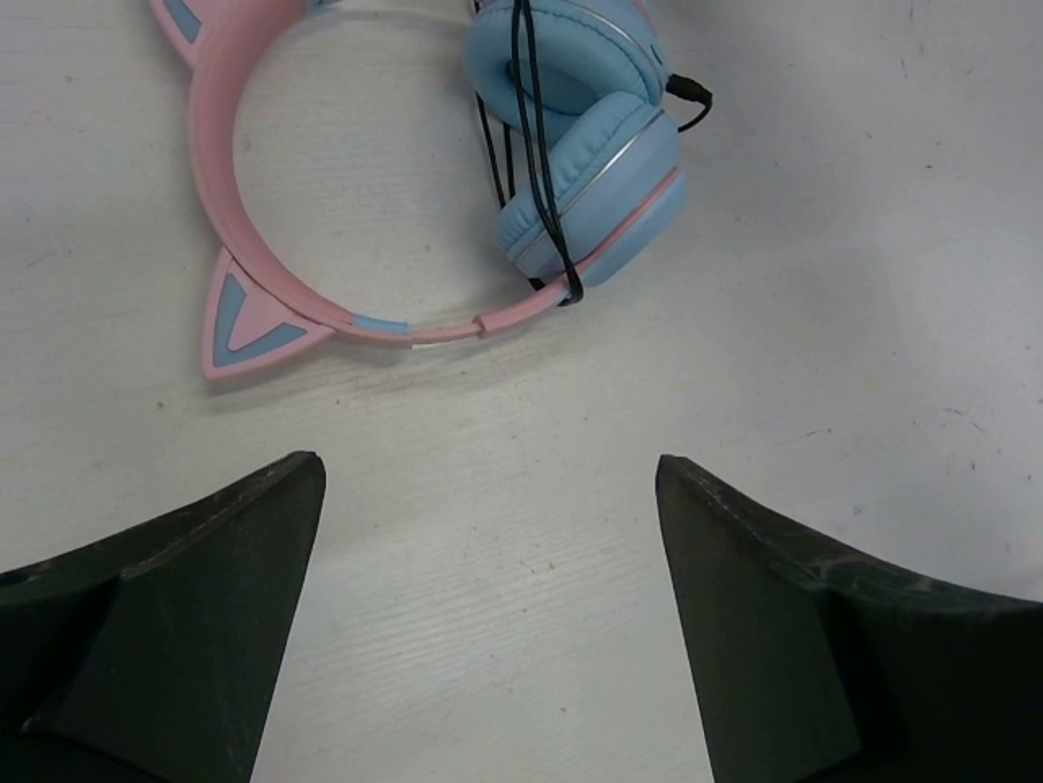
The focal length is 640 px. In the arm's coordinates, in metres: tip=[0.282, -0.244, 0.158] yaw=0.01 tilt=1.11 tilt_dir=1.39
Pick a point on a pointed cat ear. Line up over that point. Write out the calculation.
Pointed cat ear: at (246, 318)
Where the gripper would land: (384, 491)
Offset right in the picture ≈ -0.059 m
Offset up in the picture ≈ 0.064 m
Picture right, in the arm's axes = (cos(yaw), sin(yaw)) = (cos(0.01), sin(0.01)) = (1.000, 0.010)
Picture up, in the arm's axes = (-sin(yaw), cos(yaw)) = (-0.010, 1.000)
Move = offset right × picture right + offset up × picture up = -0.059 × (1.000, 0.010) + 0.064 × (-0.010, 1.000) = (-0.060, 0.063) m
Goal = tip + move = (0.282, -0.244) + (-0.060, 0.063) = (0.222, -0.181) m
Distance to move = √((-0.060)² + 0.063²) = 0.087 m
Lined up to begin with (within 0.02 m)? 0.087 ≥ 0.02, so no
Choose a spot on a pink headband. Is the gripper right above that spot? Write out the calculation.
Pink headband: at (220, 181)
Where the gripper would land: (384, 491)
Offset right in the picture ≈ -0.074 m
Offset up in the picture ≈ 0.118 m
Picture right, in the arm's axes = (cos(yaw), sin(yaw)) = (cos(0.01), sin(0.01)) = (1.000, 0.010)
Picture up, in the arm's axes = (-sin(yaw), cos(yaw)) = (-0.010, 1.000)
Move = offset right × picture right + offset up × picture up = -0.074 × (1.000, 0.010) + 0.118 × (-0.010, 1.000) = (-0.075, 0.117) m
Goal = tip + move = (0.282, -0.244) + (-0.075, 0.117) = (0.207, -0.127) m
Distance to move = √((-0.075)² + 0.117²) = 0.139 m
Lined up (within 0.02 m)? 0.139 ≥ 0.02, so no
